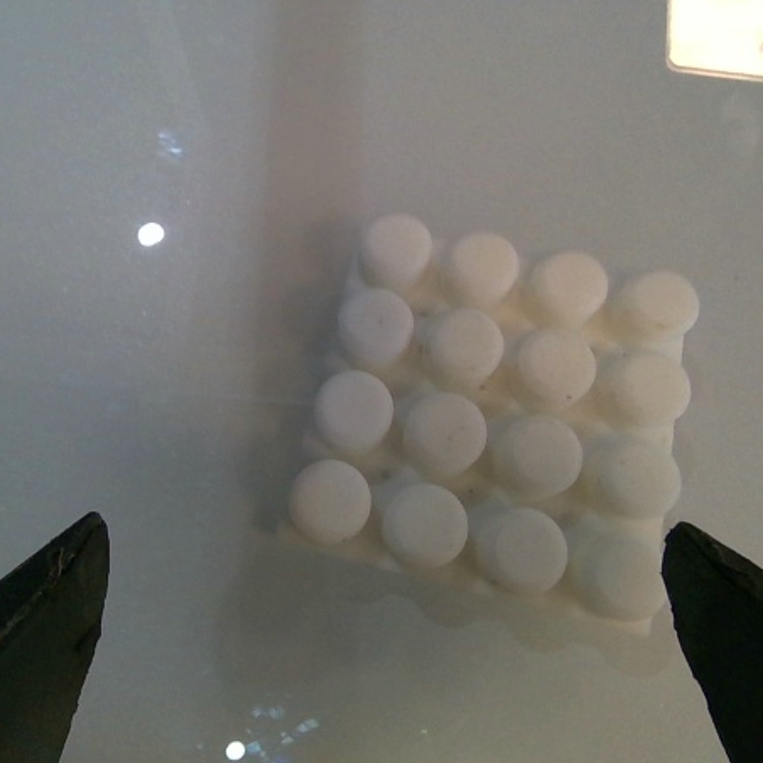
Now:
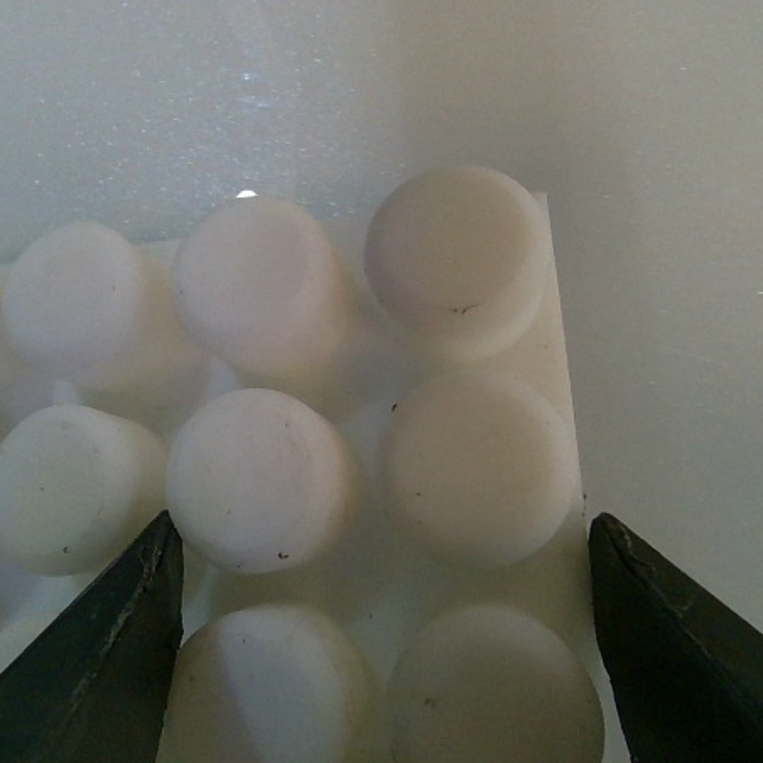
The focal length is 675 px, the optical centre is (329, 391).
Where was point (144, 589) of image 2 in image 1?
on the gripper
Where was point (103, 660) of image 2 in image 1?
on the gripper
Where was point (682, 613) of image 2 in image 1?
on the gripper
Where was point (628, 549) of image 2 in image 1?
on the gripper
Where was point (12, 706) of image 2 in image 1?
on the gripper
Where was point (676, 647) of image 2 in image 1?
on the gripper
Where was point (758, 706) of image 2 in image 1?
on the gripper
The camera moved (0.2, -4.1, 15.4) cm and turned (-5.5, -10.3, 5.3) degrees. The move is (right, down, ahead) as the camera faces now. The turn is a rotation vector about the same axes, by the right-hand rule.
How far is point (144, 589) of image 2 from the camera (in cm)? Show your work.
Same point in image 1: it moves with the camera, so can't triangulate
Estimated depth ≈ 7.9 cm
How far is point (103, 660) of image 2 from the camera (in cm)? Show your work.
Same point in image 1: it moves with the camera, so can't triangulate
Estimated depth ≈ 6.9 cm
